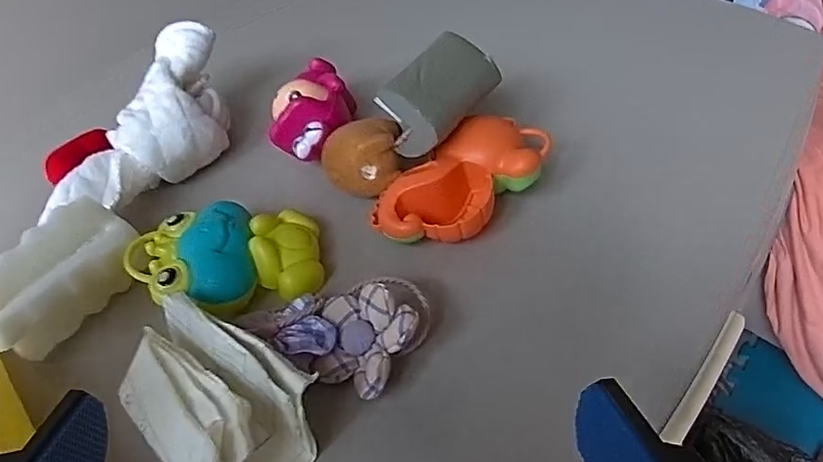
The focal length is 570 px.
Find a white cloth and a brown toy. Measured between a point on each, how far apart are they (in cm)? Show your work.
White cloth: at (215, 402), depth ~ 17.3 cm
Brown toy: at (360, 160), depth ~ 24.1 cm
Difference in the image plane ~ 9.7 cm
Depth difference = 24.1 - 17.3 = 6.8 cm
Total distance = sqrt(difference in the image plane**2 + depth difference**2) = sqrt(9.7**2 + 6.8**2) = 11.8 cm
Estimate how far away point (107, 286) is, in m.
0.236
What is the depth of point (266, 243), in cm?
22.1
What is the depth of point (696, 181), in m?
0.221
